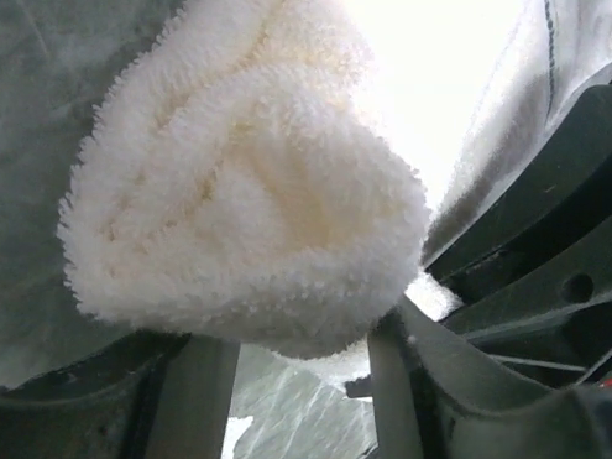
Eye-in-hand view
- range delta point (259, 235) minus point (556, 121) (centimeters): -11
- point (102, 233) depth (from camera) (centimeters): 10
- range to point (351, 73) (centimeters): 10
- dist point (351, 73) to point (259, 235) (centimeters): 4
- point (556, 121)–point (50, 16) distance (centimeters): 19
